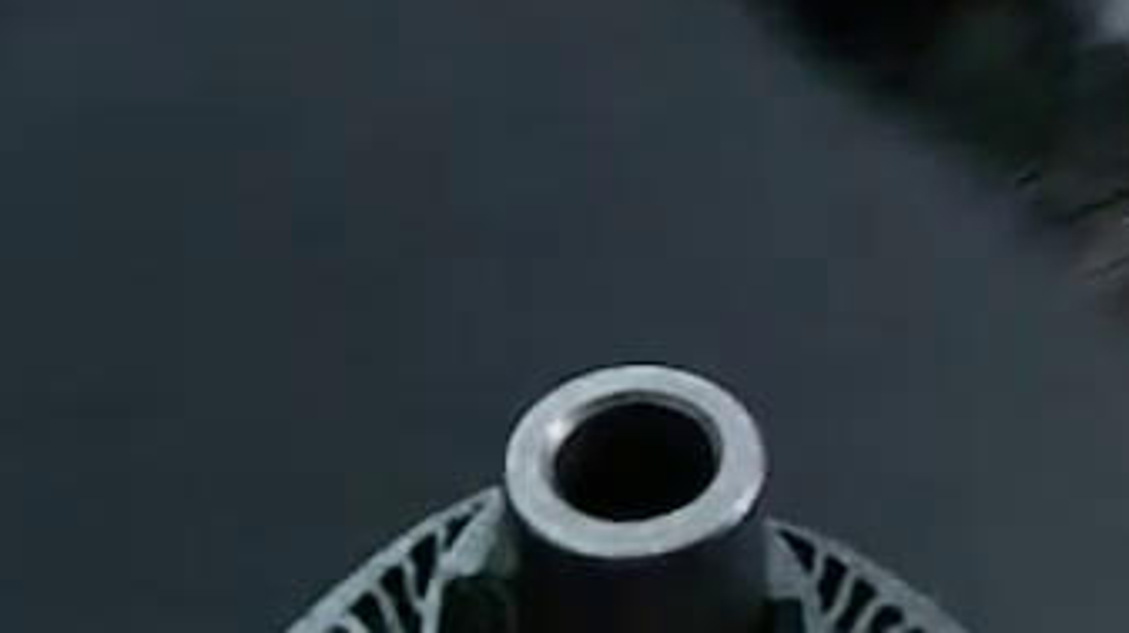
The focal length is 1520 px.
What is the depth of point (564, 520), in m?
0.114
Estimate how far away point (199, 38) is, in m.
0.309
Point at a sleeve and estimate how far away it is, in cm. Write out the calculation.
Location: (644, 631)
Opposite edges: (519, 608), (769, 589)
Span in pixels = √((769 − 519)² + (608 − 589)²) = 251 px
Real span ≈ 2.0 cm
Distance from the camera = focal length × real span ÷ span in pixels = 1520 × 2.0 ÷ 251 = 12.1 cm
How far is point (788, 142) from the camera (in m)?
0.390
